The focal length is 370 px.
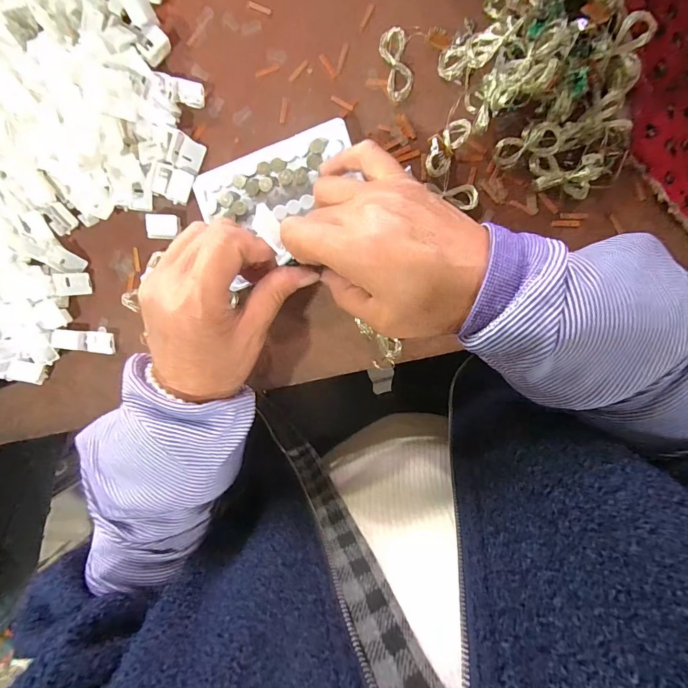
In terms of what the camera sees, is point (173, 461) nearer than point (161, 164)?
Yes

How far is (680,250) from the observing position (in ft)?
0.994

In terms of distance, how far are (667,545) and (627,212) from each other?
25.8cm

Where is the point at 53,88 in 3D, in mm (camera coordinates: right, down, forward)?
(-230, -202, 291)

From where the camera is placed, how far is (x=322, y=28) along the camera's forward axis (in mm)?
319

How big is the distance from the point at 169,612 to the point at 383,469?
7.34 inches

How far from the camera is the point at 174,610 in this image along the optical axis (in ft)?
0.747

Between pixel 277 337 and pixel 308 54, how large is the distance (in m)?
0.249

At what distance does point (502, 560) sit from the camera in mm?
209

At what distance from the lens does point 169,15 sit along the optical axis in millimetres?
327

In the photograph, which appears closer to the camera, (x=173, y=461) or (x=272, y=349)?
(x=173, y=461)

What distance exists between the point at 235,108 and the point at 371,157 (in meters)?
0.181

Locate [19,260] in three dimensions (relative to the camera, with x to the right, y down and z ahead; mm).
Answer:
(-292, -75, 331)

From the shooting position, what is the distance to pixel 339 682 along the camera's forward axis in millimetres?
176

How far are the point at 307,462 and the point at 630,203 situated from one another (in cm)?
36.2

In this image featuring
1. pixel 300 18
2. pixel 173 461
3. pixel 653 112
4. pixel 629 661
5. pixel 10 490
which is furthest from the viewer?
pixel 10 490

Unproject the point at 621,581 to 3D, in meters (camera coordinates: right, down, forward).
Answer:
(0.129, 0.111, 0.171)

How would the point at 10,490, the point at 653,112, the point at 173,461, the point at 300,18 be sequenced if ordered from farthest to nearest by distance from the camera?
the point at 10,490 → the point at 300,18 → the point at 653,112 → the point at 173,461

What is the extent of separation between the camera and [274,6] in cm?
32.1

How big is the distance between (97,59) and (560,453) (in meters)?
0.458

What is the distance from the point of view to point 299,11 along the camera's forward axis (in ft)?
1.045

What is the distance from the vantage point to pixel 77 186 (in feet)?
1.014

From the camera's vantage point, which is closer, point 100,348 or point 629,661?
point 629,661
